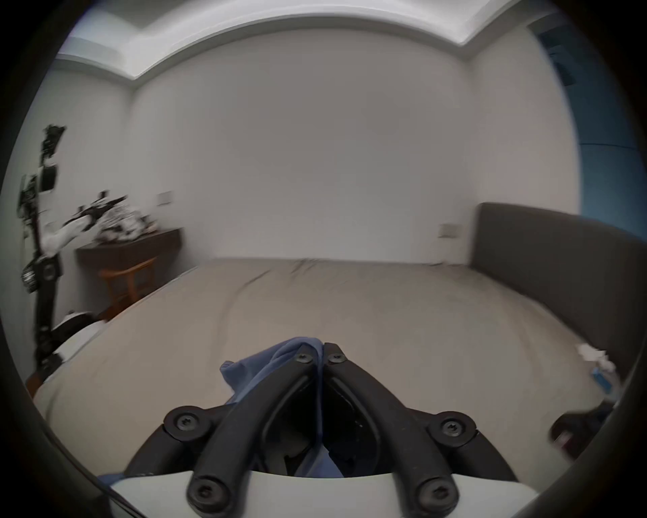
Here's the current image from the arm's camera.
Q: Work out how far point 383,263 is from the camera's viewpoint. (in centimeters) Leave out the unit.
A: 125.1
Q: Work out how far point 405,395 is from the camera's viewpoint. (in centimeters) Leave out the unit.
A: 33.3
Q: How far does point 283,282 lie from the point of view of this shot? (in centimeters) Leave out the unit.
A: 92.7
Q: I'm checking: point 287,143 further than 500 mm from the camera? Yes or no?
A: Yes
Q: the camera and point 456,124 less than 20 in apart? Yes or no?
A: No
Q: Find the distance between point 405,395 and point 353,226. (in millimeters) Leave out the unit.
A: 1002
